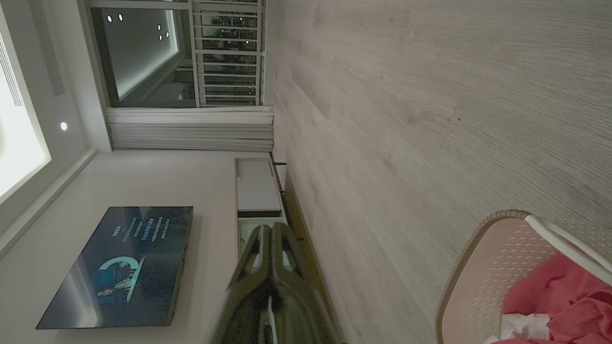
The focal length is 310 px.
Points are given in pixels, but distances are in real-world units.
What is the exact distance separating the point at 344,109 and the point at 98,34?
162.21 inches

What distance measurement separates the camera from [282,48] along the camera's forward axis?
3279mm

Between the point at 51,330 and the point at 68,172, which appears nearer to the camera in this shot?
the point at 51,330

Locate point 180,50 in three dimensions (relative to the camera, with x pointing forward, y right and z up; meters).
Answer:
(4.156, -1.724, 1.682)

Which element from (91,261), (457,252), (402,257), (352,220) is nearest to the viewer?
(457,252)

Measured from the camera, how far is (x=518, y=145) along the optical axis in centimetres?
59.6

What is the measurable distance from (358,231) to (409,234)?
1.316 ft

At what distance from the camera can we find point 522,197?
58.7 cm

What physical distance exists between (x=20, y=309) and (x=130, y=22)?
373.9 cm

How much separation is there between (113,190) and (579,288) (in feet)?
10.752

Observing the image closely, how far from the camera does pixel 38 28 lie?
3090 mm

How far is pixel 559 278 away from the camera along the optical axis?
0.470 m

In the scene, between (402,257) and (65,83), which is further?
(65,83)

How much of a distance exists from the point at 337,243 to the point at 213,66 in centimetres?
335.0

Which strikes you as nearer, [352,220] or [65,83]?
[352,220]

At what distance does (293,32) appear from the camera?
271.1 cm

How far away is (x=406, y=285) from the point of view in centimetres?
96.3

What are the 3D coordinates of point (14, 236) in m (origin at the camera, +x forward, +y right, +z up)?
(2.083, -2.230, -0.490)

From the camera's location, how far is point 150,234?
215.6 cm

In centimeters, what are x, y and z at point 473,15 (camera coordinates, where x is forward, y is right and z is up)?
(69.8, 34.9, 32.8)

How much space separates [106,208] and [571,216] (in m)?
3.014

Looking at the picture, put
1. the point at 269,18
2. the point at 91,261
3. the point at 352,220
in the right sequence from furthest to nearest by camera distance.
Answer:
the point at 269,18
the point at 91,261
the point at 352,220

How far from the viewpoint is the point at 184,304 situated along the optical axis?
5.801ft
